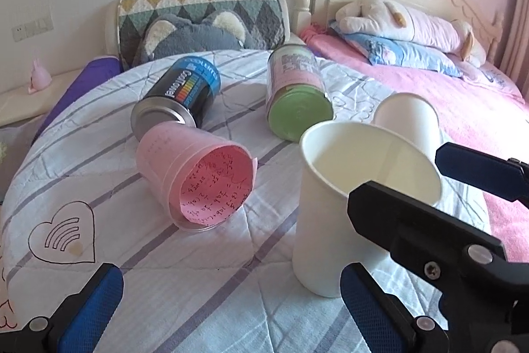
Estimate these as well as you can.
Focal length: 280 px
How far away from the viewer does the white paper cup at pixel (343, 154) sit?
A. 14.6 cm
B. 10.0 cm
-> A
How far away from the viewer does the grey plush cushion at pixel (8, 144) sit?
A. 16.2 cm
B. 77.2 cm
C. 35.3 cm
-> B
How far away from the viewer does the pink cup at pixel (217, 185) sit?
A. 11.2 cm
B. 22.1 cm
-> B
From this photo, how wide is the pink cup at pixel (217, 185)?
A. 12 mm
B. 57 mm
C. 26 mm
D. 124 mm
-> B
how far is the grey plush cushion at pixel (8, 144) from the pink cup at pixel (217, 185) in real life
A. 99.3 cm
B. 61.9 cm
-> A
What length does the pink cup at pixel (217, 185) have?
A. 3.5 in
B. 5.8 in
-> A
